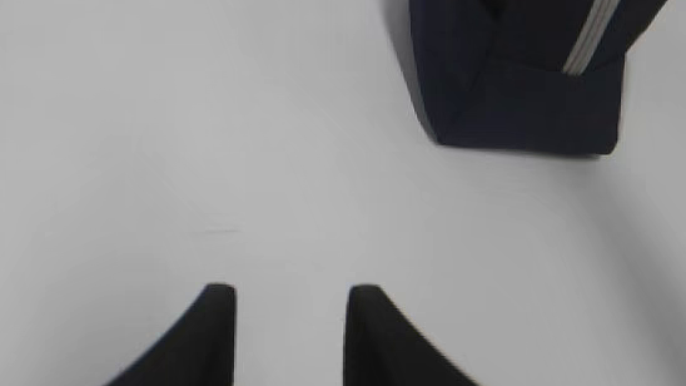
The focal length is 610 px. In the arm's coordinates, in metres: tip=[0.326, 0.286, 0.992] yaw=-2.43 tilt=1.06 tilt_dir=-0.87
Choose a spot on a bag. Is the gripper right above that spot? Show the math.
Bag: at (531, 1)
Spot straight below the gripper: below the image
Error right in the image ≈ 0.150 m
Error up in the image ≈ 0.283 m
Image right, in the arm's axes = (cos(yaw), sin(yaw)) = (cos(-2.43), sin(-2.43)) = (-0.757, -0.653)
Image up, in the arm's axes = (-sin(yaw), cos(yaw)) = (0.653, -0.757)
Move = error right × image right + error up × image up = 0.150 × (-0.757, -0.653) + 0.283 × (0.653, -0.757) = (0.071, -0.312) m
Target = tip + move = (0.326, 0.286) + (0.071, -0.312) = (0.397, -0.026) m
Length of the move = √(0.071² + (-0.312)²) = 0.320 m
Lined up (within 0.02 m)? 0.320 ≥ 0.02, so no
